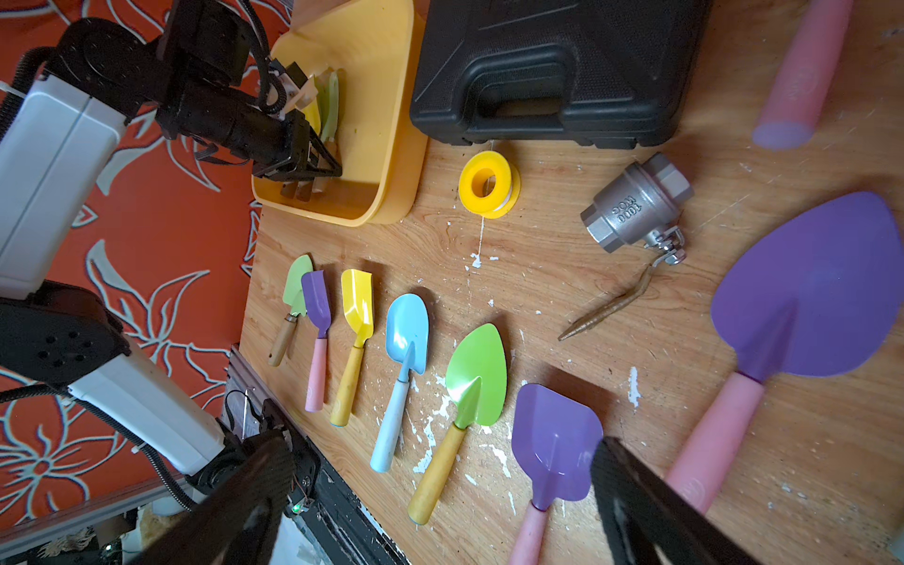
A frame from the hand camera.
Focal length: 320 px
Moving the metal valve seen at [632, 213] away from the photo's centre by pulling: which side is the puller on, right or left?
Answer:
right
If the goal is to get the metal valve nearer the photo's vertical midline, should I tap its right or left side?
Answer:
right
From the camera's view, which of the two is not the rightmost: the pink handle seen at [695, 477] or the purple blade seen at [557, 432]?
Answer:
the purple blade
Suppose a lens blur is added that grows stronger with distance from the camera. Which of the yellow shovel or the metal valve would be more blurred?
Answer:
the yellow shovel
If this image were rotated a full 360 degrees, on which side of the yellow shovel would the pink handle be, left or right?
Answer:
right
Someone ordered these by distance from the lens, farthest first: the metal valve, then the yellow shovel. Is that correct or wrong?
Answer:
wrong
